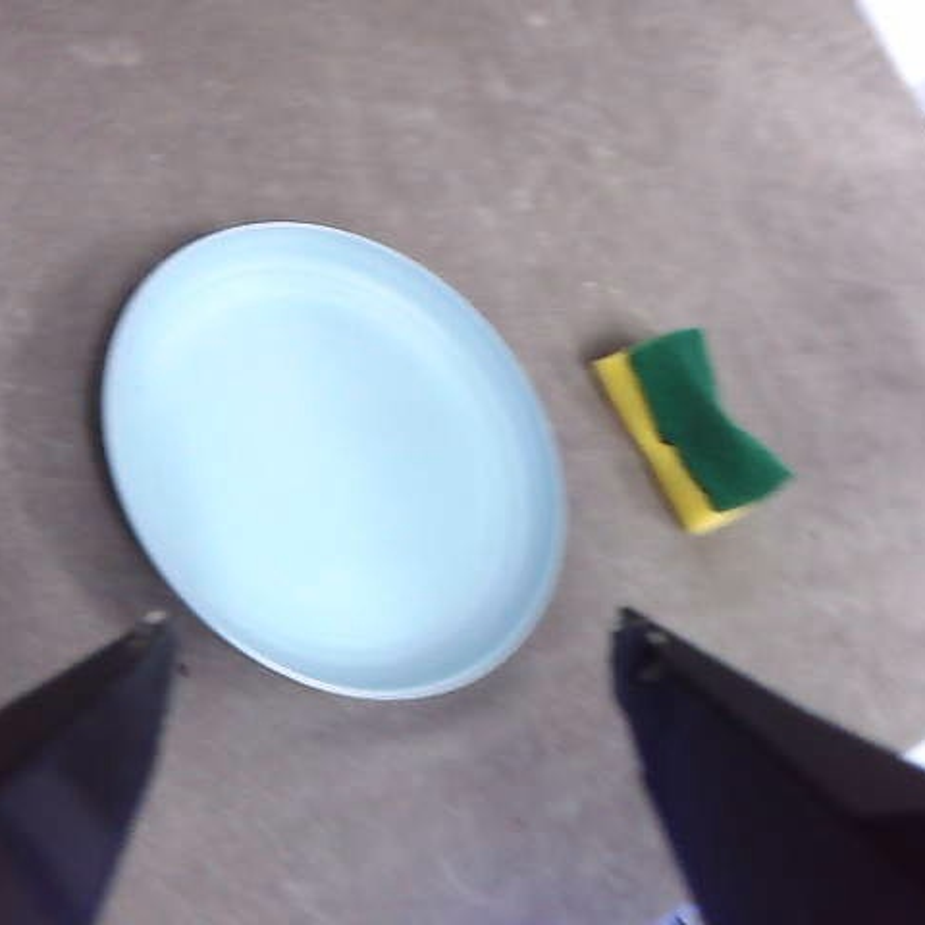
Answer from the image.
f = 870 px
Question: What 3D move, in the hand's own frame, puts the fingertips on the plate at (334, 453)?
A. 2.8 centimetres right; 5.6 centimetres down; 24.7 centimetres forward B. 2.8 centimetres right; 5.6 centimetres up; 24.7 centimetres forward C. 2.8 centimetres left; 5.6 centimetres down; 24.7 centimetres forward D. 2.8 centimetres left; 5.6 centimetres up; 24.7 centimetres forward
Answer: C. 2.8 centimetres left; 5.6 centimetres down; 24.7 centimetres forward

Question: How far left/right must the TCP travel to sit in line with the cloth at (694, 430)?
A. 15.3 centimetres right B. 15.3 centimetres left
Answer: A. 15.3 centimetres right

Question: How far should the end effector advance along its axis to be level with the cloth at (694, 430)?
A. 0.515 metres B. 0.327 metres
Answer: B. 0.327 metres

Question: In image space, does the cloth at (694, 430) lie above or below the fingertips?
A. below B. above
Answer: B. above

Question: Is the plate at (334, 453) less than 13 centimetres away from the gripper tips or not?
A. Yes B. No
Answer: B. No

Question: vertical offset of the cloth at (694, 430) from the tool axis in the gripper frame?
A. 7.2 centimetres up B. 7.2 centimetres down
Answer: B. 7.2 centimetres down

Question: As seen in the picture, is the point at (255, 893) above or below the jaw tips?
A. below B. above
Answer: A. below

